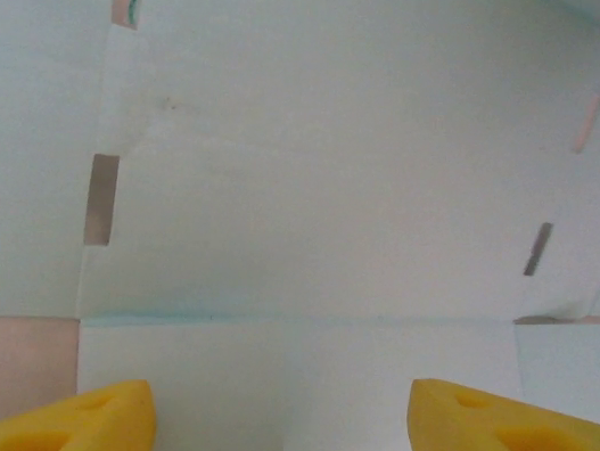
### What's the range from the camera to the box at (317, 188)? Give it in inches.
approx. 4.5 inches

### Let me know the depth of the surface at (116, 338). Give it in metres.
approx. 0.093 metres

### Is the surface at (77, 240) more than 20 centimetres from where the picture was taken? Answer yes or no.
no

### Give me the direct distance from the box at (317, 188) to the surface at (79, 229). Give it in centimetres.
approx. 5.7 centimetres

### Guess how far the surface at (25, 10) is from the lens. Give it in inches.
approx. 3.2 inches

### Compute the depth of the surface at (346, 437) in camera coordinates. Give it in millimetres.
approx. 119 millimetres

